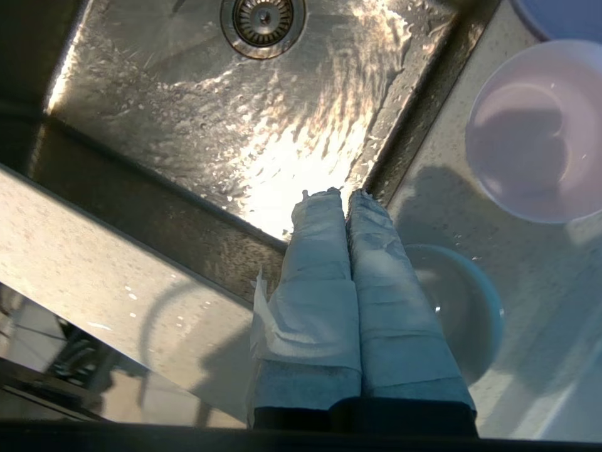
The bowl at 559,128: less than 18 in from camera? Yep
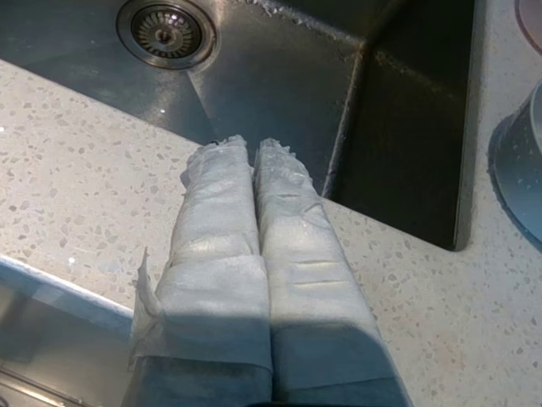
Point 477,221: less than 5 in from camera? Nope
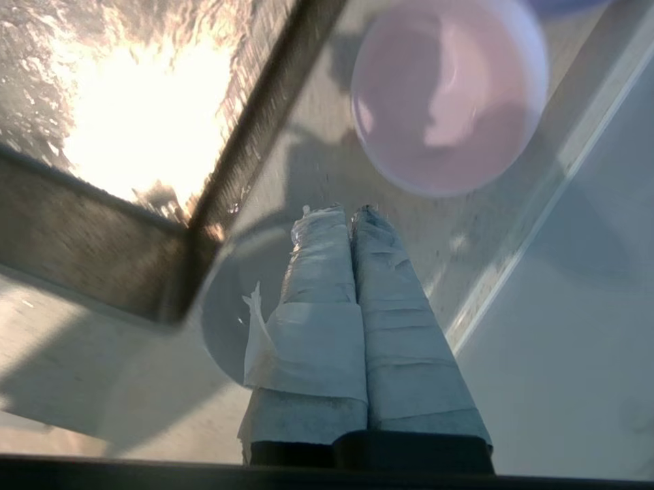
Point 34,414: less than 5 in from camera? Nope
